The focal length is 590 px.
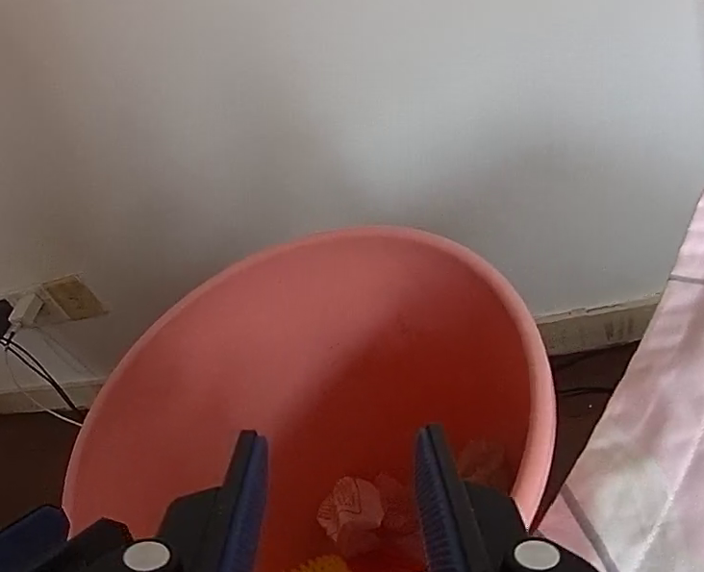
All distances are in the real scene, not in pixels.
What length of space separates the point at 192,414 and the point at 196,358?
0.03 metres

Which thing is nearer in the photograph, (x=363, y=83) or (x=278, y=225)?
(x=363, y=83)

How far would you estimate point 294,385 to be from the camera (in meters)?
0.34

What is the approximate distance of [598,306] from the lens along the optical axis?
75.0 cm

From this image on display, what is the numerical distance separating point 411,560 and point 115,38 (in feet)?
1.91

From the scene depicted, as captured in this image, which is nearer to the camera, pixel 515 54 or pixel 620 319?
pixel 515 54

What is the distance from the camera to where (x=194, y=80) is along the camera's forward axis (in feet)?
1.97

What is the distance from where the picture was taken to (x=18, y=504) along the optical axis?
41.60 inches

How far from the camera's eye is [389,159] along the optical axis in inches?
25.26

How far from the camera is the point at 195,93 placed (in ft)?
2.01

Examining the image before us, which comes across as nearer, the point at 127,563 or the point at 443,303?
the point at 127,563

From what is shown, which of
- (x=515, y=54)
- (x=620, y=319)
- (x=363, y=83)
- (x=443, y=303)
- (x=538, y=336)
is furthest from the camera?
(x=620, y=319)

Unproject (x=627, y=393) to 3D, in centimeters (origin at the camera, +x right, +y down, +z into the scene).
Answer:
(10.7, 4.1, 20.9)

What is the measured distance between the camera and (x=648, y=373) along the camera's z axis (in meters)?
0.21

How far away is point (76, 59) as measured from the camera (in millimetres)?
592

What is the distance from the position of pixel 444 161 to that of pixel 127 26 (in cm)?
37.7

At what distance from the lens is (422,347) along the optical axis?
31.4 centimetres

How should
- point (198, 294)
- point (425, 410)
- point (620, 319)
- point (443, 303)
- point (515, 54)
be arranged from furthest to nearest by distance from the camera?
point (620, 319) > point (515, 54) > point (425, 410) > point (198, 294) > point (443, 303)

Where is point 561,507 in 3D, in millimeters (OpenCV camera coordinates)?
(73, 76, 186)

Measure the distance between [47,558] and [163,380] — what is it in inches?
6.51

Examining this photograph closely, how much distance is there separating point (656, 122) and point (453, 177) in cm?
23.5

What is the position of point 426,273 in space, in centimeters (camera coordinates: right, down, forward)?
(3.5, -0.6, 27.5)

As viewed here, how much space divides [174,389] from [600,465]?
0.22 metres
